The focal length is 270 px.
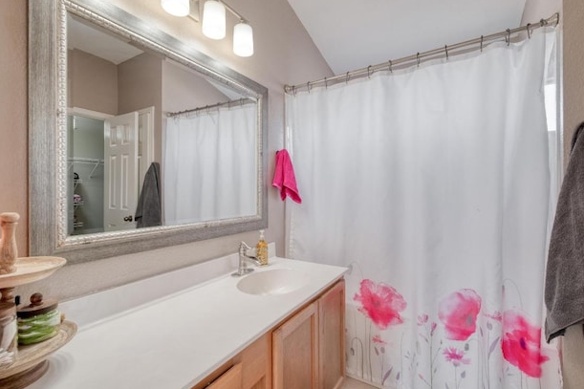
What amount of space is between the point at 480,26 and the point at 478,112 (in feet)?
3.72

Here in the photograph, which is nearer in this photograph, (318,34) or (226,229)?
(226,229)

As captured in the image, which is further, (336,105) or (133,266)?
(336,105)

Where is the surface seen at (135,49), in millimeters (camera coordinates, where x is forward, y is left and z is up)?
(1121, 650, 602)

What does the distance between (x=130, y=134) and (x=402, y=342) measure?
1.85 meters

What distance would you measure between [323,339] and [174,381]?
2.96 feet

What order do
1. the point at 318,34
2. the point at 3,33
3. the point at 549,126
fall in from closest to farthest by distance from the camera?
the point at 3,33 → the point at 549,126 → the point at 318,34

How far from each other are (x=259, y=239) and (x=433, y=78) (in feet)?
4.56

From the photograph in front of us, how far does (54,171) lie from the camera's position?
0.87 meters

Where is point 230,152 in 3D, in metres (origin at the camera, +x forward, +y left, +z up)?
(1.69, 0.38, 0.26)

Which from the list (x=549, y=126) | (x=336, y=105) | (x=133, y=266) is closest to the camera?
(x=133, y=266)

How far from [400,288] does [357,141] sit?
3.09ft

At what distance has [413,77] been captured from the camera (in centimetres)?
159

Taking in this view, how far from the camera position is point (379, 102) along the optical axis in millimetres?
1700

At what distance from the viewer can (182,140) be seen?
1368 millimetres

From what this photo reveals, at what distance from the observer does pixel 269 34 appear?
186cm

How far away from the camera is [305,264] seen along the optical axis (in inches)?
67.5

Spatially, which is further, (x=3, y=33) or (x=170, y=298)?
(x=170, y=298)

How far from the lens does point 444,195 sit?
60.1 inches

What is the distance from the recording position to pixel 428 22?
2054mm

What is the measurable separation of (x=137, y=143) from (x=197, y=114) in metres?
0.41

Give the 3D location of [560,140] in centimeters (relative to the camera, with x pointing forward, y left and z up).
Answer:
(126, -121, 24)

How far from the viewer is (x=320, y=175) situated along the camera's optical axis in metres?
1.93
